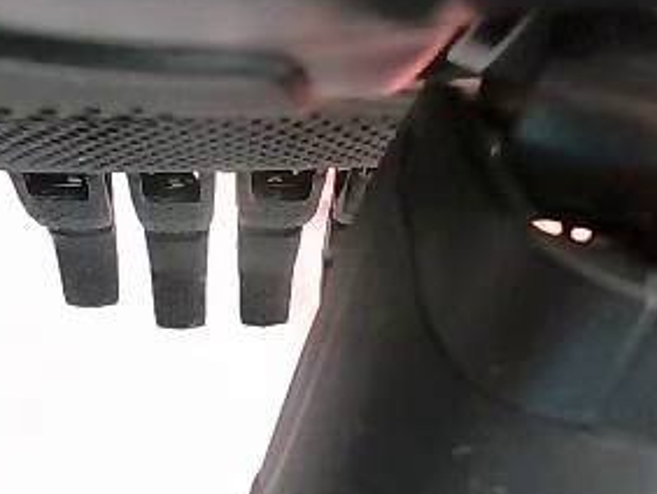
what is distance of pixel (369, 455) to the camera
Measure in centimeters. About 6.2 centimetres.
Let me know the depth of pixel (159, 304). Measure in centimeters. Pixel (159, 304) sits about 17.6 centimetres away.
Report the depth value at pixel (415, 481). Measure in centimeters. 6.0 centimetres from the camera.
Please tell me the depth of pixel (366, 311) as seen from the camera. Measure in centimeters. Looks like 6.2 centimetres.
